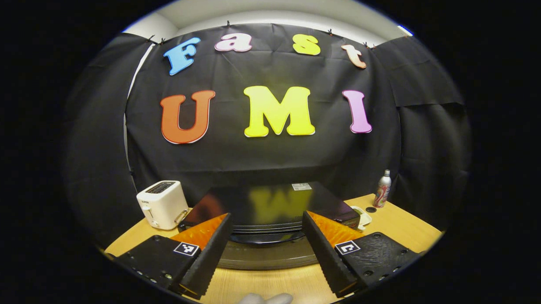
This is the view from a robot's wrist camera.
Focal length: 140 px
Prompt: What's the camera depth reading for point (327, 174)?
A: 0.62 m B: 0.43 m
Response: A

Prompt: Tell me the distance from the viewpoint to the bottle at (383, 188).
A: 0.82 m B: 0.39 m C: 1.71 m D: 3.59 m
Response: B

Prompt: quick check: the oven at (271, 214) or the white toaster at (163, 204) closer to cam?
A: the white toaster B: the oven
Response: B

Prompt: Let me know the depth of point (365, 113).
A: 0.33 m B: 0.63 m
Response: B

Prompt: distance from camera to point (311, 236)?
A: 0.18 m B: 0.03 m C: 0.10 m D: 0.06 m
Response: C

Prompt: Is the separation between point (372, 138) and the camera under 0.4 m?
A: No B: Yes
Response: A

